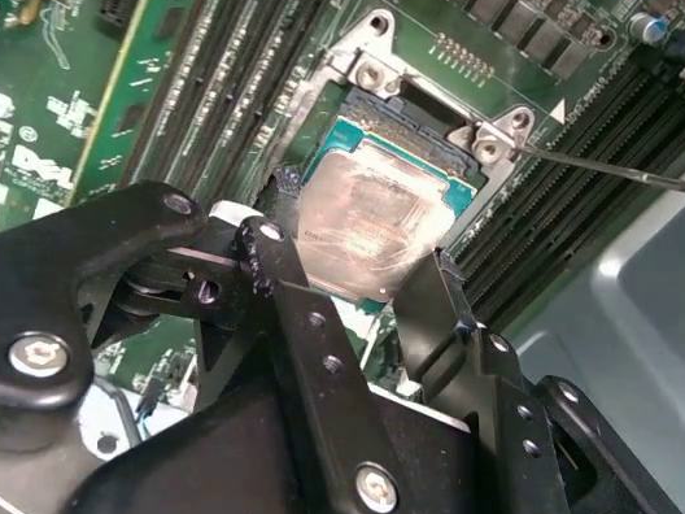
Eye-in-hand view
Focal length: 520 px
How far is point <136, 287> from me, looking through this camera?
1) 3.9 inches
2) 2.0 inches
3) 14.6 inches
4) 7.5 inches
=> 1)
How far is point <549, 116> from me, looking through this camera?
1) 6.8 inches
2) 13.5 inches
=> 1)
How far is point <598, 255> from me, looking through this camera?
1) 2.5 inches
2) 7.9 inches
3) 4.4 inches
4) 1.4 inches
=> 2)
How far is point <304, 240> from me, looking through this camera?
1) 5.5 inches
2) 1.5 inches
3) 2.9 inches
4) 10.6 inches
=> 1)
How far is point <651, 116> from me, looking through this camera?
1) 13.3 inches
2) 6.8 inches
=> 2)
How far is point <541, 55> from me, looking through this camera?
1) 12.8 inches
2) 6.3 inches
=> 2)
